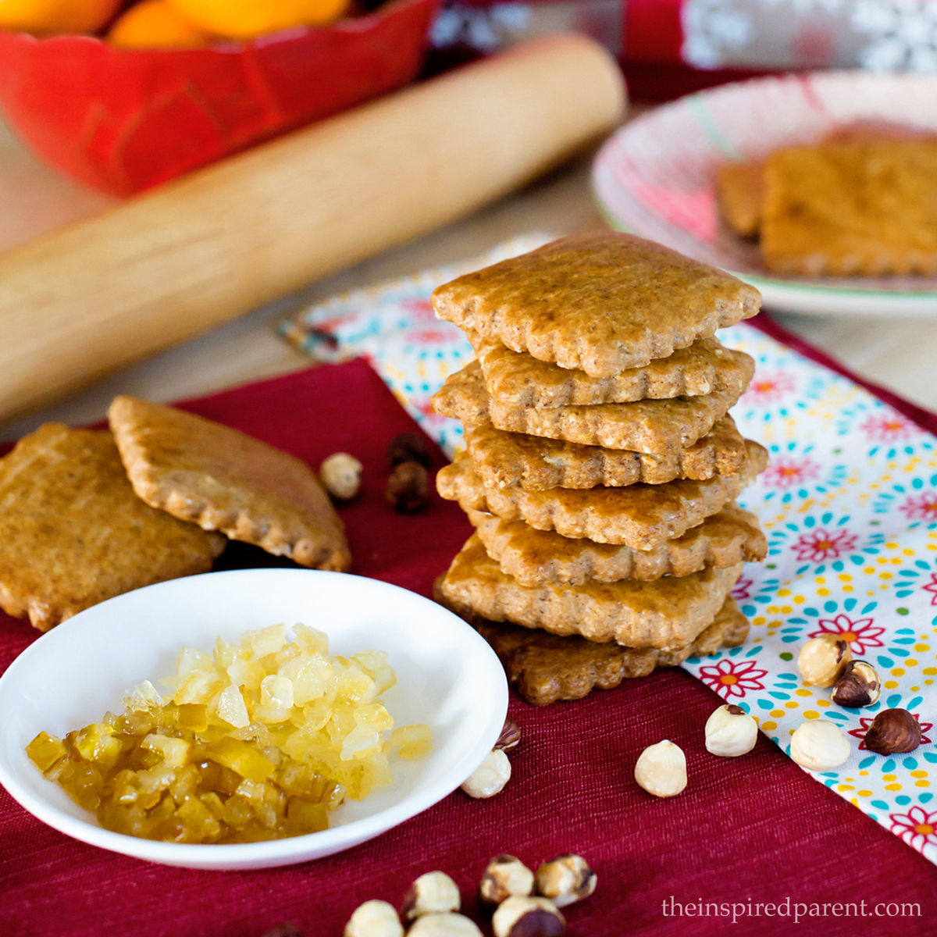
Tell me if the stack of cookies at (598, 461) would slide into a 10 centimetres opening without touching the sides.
yes
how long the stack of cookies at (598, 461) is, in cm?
Roughly 11.2 centimetres.
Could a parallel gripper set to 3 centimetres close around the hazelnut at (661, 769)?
yes
